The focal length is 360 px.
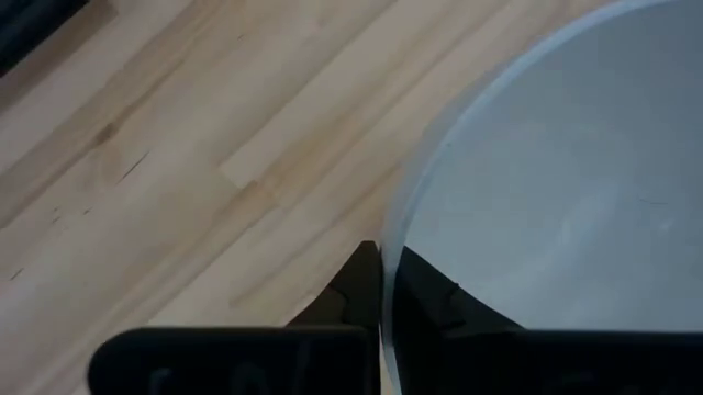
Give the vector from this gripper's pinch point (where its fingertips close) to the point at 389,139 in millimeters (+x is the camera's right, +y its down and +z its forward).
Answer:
(17, -66, 163)

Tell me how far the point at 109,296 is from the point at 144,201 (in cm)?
7.4

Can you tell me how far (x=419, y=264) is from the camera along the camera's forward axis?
0.086 meters

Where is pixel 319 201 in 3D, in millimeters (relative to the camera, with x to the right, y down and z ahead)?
(-26, 0, 269)

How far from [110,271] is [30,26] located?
0.525 feet

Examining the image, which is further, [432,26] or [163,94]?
[432,26]

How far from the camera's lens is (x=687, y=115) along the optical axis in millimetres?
120

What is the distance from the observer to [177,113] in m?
0.243

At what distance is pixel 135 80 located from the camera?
236 mm

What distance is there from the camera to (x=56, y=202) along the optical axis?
236mm

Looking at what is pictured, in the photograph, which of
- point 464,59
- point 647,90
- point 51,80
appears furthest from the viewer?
point 464,59

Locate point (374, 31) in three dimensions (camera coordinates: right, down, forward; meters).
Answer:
(0.015, -0.125, 0.260)

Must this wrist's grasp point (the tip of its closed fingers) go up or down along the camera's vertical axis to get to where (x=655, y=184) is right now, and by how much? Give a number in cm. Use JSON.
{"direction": "up", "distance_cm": 2.5}

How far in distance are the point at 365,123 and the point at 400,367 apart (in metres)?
0.207

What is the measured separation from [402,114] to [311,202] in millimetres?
97

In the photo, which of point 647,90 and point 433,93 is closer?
point 647,90

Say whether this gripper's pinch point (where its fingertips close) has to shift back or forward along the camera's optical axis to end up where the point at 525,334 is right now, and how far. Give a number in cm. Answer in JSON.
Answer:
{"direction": "back", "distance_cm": 7.3}

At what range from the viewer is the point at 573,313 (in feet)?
0.477

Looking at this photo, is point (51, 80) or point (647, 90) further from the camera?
point (51, 80)

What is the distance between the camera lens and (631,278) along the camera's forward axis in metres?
0.142

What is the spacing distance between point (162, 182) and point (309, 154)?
0.105m

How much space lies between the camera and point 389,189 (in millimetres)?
279

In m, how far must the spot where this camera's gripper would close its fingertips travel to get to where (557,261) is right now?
0.080

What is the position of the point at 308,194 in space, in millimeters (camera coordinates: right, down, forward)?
(-34, -5, 267)

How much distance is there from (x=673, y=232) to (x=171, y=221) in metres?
0.278

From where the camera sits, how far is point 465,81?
0.913ft

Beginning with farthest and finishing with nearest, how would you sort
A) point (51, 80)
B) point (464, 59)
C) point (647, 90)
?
1. point (464, 59)
2. point (51, 80)
3. point (647, 90)
